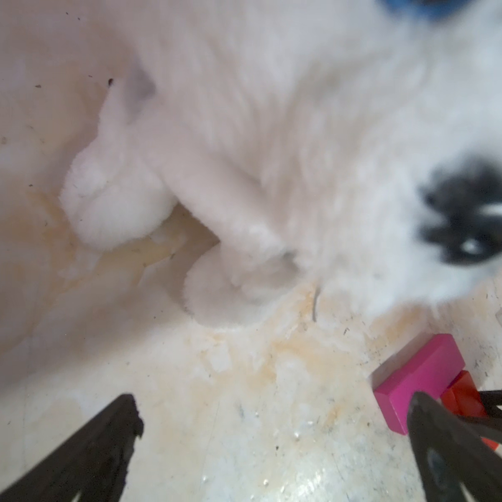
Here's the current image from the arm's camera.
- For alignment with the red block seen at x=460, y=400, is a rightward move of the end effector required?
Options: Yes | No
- Yes
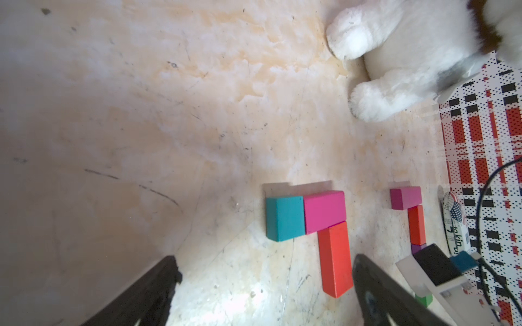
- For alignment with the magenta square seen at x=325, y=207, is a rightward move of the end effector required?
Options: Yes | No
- Yes
